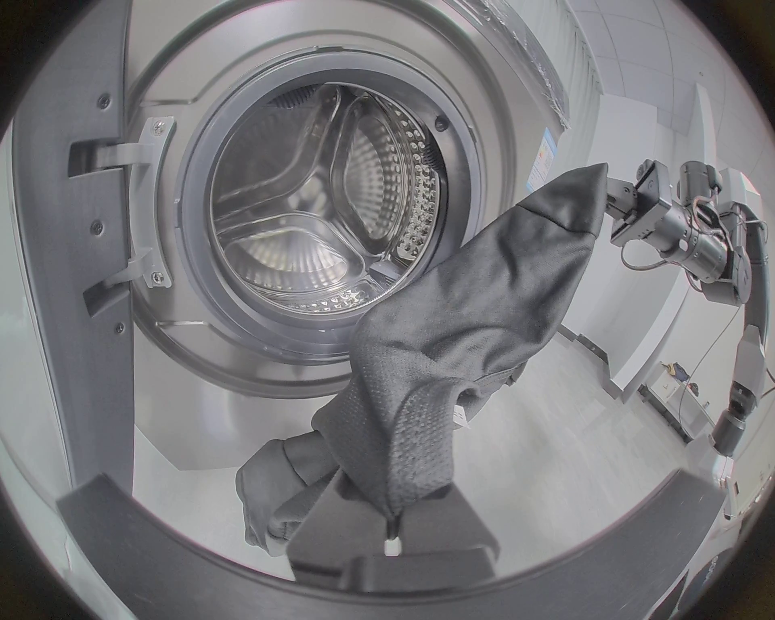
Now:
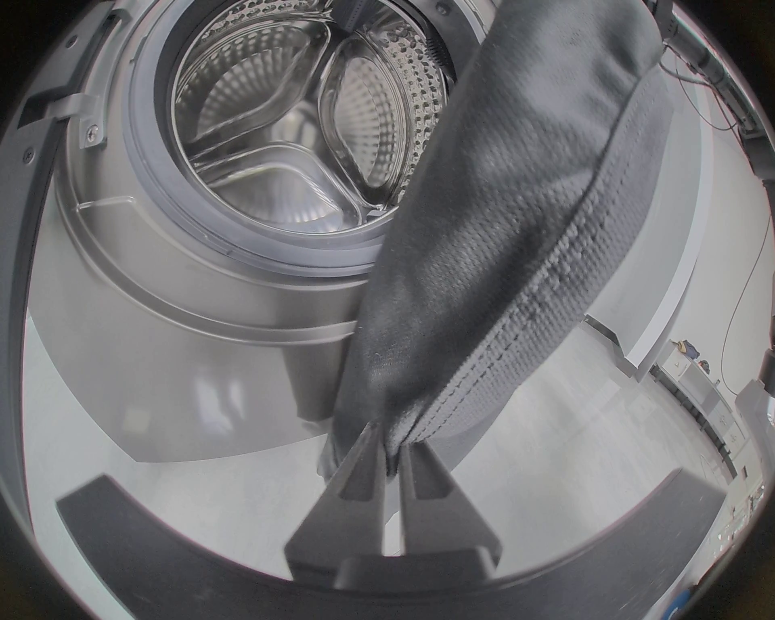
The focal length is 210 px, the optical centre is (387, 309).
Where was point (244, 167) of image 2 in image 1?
[265, 229]
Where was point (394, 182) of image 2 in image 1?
[395, 235]
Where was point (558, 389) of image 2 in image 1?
[535, 412]
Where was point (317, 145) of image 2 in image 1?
[328, 209]
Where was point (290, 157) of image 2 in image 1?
[304, 222]
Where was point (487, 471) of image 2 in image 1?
[457, 482]
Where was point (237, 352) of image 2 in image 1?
[280, 402]
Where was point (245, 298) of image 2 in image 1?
[289, 374]
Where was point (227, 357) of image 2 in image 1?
[273, 405]
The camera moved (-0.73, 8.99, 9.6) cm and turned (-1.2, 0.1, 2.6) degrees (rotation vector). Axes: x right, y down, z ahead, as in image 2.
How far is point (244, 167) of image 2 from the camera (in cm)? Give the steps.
Match in image 1: (265, 229)
Lens distortion: too large to triangulate
Estimated depth: about 28.8 cm
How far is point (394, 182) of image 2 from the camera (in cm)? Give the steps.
Match in image 1: (395, 235)
Lens distortion: too large to triangulate
Estimated depth: about 45.6 cm
